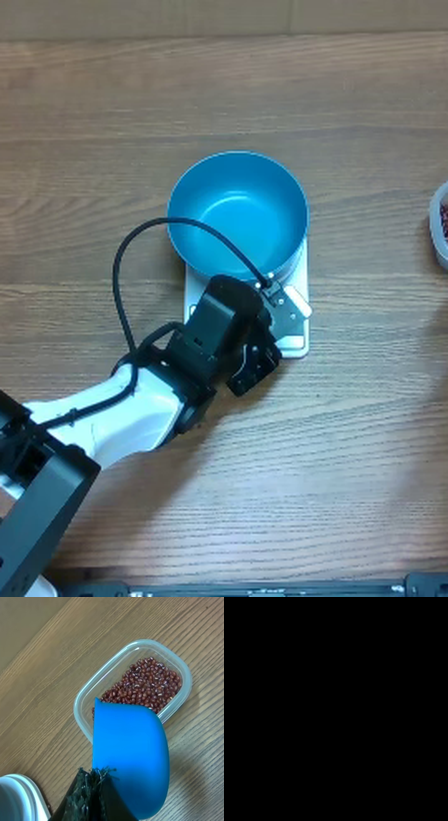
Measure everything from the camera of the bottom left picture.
how far is the spot at 0,808 from the spot at 95,610 in real life
1. 8.1 in
2. 16.1 in
3. 32.1 in
2. 16.1 in
Which has the lower depth value, the red-brown beans seen at 145,683 or the spot at 149,810?
1. the spot at 149,810
2. the red-brown beans seen at 145,683
1. the spot at 149,810
I'd like the distance from the camera to the blue scoop seen at 130,756.
1. 7.6 in
2. 4.3 in
2. 4.3 in
camera to the spot at 95,610 distance pls
1. 181.8 in
2. 82.7 in
3. 37.6 in
4. 17.1 in
4. 17.1 in
